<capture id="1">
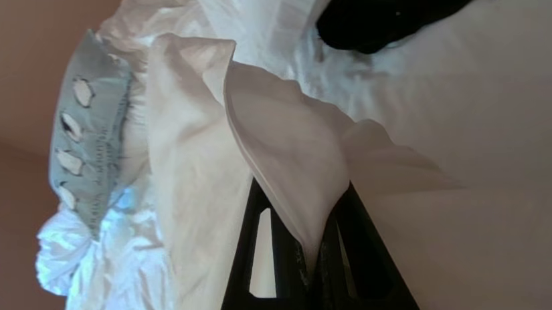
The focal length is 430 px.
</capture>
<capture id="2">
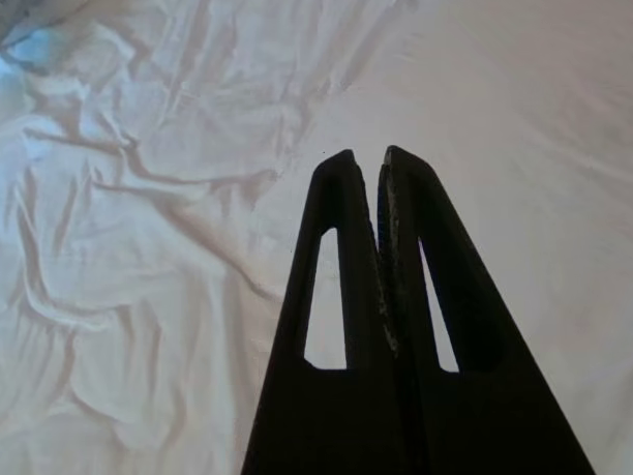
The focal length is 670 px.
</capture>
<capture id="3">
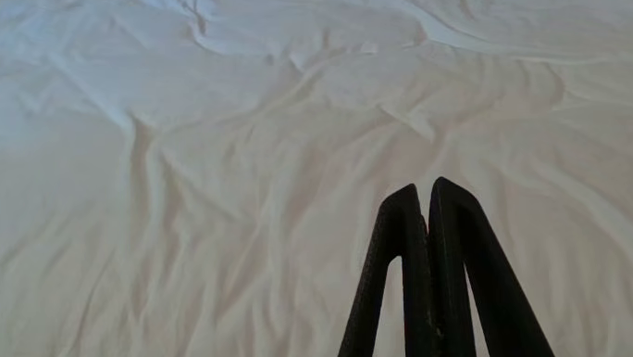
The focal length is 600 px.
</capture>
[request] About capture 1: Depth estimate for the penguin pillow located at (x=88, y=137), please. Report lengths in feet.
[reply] 4.0ft
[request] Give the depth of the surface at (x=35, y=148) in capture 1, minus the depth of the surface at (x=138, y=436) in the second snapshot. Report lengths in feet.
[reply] 7.3ft
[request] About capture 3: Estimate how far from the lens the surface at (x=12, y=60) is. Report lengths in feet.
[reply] 2.6ft
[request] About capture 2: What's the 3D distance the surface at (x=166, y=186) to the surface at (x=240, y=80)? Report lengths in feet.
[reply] 0.5ft
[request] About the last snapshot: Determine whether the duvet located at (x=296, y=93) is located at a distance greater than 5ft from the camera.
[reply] no
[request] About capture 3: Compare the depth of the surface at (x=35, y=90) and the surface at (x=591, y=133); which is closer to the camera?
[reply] the surface at (x=591, y=133)
